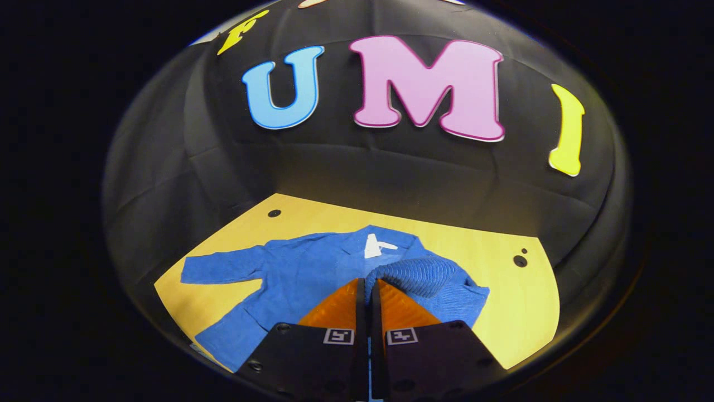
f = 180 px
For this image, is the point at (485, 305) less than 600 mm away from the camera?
Yes.
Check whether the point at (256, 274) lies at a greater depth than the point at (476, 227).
No.
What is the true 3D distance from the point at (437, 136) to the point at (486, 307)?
Estimated: 453 mm.
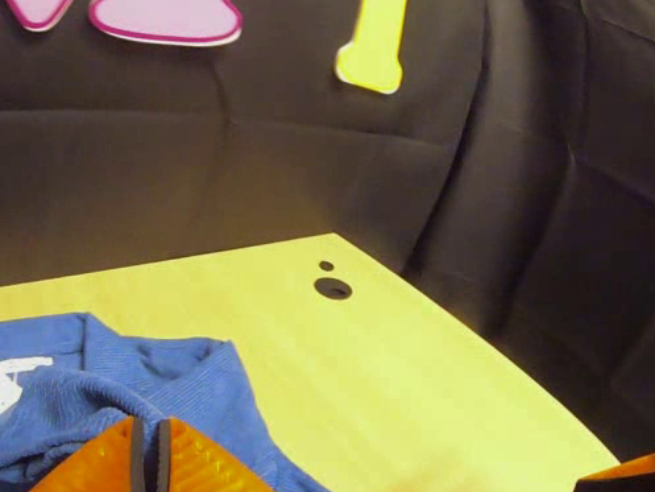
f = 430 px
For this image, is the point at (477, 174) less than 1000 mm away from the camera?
Yes.
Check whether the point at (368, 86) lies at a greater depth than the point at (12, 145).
Yes.
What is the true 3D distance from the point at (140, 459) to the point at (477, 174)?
Estimated: 839 mm.
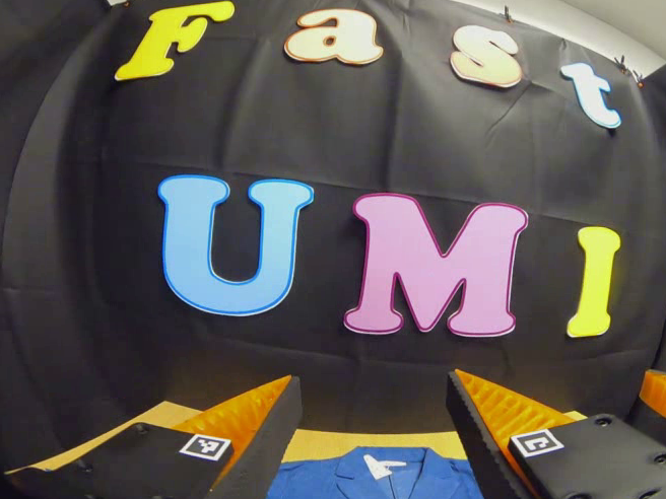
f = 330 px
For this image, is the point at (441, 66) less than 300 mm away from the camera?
No.
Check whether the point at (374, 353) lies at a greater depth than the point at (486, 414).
Yes.
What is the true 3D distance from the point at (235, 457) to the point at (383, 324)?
Estimated: 576 mm.
